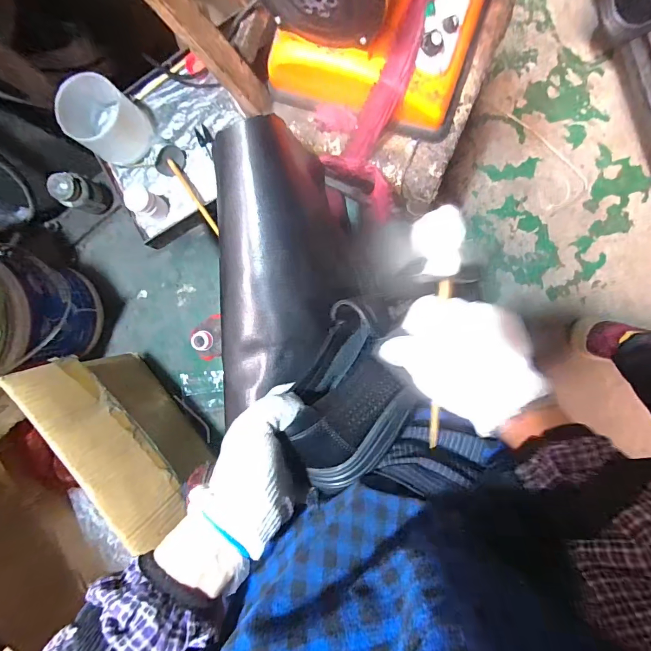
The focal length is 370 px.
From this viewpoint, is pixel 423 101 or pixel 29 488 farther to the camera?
pixel 29 488

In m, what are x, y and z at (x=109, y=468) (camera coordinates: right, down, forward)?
(-0.319, 0.211, 0.545)

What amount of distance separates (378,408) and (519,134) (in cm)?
73.2

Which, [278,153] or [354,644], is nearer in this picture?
[354,644]

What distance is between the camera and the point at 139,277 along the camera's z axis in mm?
838

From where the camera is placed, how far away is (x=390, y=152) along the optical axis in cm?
49.6

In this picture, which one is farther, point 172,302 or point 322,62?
point 172,302

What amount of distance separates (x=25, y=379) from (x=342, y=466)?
50.4cm

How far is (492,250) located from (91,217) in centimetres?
89.2

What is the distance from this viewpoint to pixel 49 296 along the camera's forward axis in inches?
27.24

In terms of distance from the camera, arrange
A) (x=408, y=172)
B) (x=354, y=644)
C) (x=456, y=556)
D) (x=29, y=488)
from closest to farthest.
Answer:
(x=354, y=644) < (x=456, y=556) < (x=408, y=172) < (x=29, y=488)

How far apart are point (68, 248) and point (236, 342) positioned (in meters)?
0.716

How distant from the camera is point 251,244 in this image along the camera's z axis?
35.1 centimetres

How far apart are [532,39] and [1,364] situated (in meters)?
1.172

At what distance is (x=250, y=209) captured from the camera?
343 mm

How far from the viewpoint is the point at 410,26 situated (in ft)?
1.320

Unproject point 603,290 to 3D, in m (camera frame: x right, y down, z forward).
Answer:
(0.572, -0.071, 0.759)

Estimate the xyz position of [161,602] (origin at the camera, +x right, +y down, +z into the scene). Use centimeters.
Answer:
(-10.2, 17.3, 23.0)

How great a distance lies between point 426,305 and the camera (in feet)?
1.035

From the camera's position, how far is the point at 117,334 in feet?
2.819

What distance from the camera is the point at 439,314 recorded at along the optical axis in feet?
1.019

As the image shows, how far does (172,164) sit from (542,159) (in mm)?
716

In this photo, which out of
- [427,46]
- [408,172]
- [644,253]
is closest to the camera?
[427,46]
